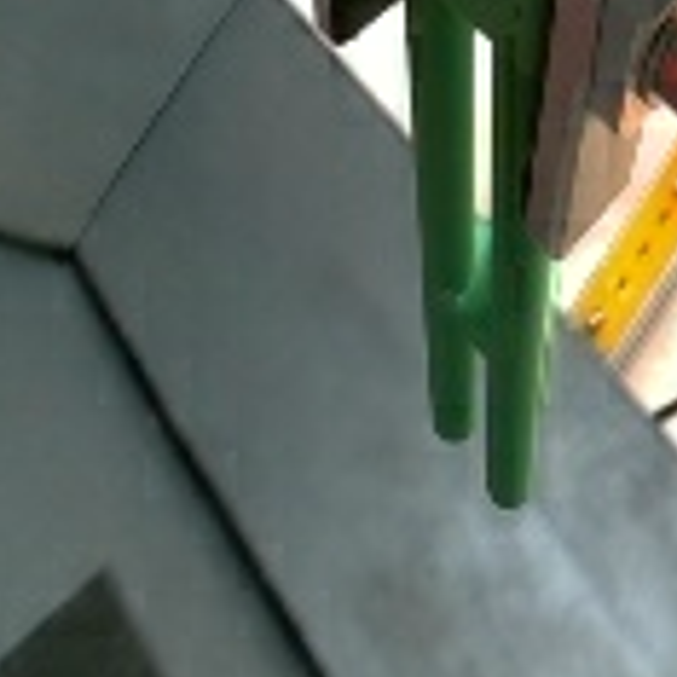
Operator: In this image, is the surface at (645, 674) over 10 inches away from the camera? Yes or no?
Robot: yes
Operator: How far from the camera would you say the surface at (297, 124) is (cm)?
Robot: 56.7 centimeters
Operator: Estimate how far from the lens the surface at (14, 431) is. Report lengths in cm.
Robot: 39.7 centimeters
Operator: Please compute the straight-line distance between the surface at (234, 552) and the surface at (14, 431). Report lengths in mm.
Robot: 110 millimeters
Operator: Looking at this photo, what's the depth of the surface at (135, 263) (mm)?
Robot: 515 millimeters
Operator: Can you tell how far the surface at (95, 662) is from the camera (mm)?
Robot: 297 millimeters
